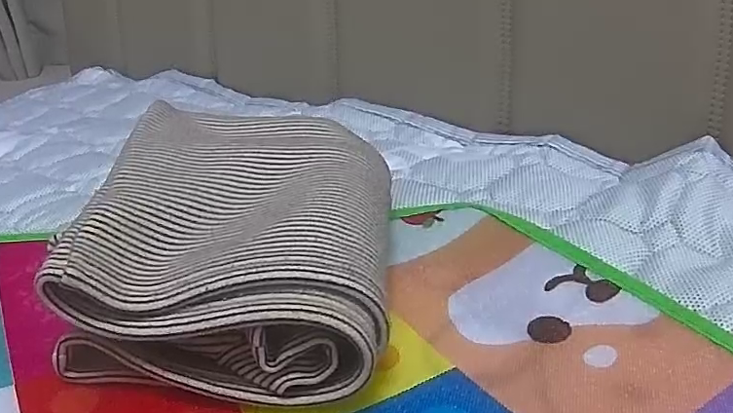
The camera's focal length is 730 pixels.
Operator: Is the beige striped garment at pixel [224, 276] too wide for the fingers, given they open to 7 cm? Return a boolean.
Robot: True
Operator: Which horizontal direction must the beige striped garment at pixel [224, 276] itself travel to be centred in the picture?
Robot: Right.
